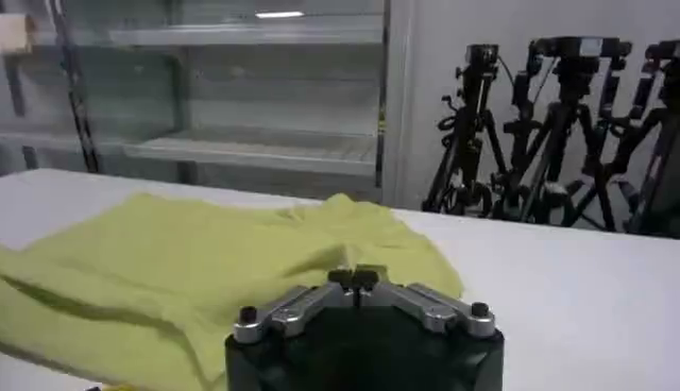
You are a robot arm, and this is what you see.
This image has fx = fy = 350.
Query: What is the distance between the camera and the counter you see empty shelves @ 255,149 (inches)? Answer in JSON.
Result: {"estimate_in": 45.5}
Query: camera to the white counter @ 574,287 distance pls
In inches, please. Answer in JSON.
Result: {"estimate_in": 14.5}
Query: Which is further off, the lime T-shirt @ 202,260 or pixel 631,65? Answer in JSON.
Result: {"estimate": "pixel 631,65"}
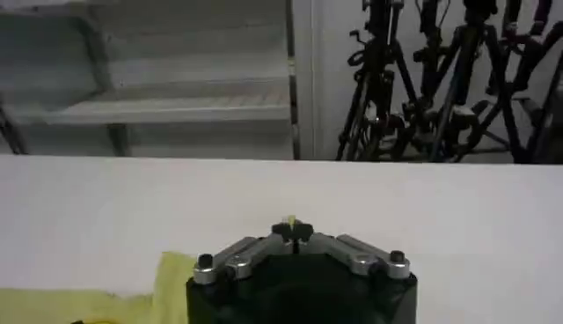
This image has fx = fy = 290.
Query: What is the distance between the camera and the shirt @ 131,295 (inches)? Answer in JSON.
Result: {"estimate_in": 9.0}
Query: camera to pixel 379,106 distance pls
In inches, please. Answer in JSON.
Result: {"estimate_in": 32.8}
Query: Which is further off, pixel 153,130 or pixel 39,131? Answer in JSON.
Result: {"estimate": "pixel 153,130"}
